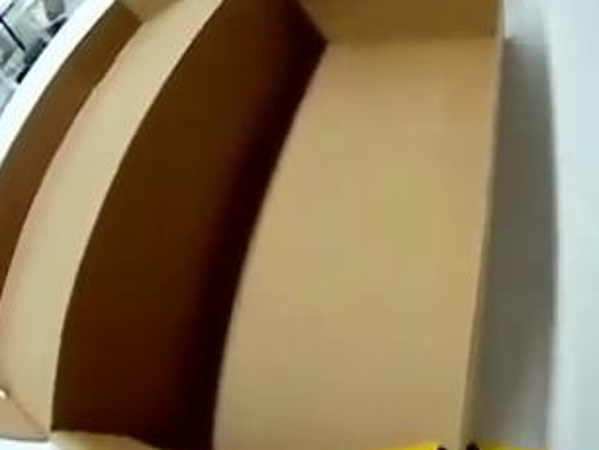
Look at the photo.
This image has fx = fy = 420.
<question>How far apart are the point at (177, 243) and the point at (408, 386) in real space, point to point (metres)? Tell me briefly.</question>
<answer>Approximately 0.13 meters.</answer>
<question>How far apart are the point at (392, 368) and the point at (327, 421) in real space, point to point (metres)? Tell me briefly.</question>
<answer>Approximately 0.04 meters.</answer>
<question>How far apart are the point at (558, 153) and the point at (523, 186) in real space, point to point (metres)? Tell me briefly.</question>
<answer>Approximately 0.03 meters.</answer>
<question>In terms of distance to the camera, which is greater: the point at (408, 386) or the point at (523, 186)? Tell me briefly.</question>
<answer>Looks like the point at (523, 186).</answer>
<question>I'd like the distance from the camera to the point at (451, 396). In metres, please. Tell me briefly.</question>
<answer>Close to 0.15 meters.</answer>
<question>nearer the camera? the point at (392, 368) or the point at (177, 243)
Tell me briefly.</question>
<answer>The point at (392, 368) is closer.</answer>
